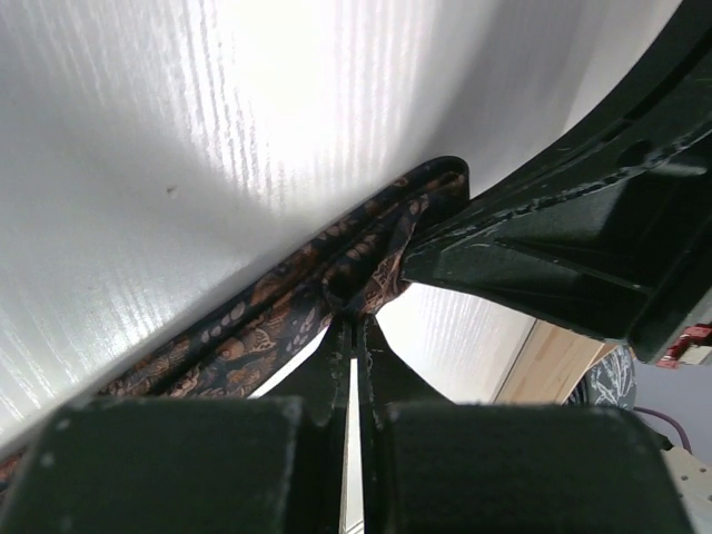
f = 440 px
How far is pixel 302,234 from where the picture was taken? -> 142 mm
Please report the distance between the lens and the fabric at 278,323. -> 140 mm
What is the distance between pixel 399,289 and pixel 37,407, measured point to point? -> 117 mm
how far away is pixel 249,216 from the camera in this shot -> 125 mm
